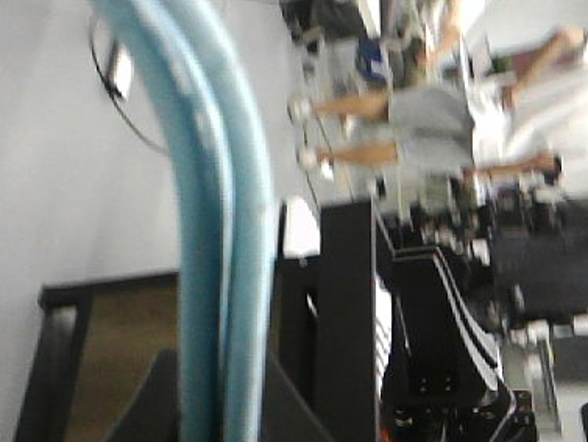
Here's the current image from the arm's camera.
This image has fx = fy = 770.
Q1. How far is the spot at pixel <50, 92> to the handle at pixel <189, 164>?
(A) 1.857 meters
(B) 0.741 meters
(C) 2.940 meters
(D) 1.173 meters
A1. (A)

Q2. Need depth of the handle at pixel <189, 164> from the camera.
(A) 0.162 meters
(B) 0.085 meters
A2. (B)

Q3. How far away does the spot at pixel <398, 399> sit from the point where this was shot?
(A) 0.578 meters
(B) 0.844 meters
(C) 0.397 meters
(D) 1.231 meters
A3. (C)

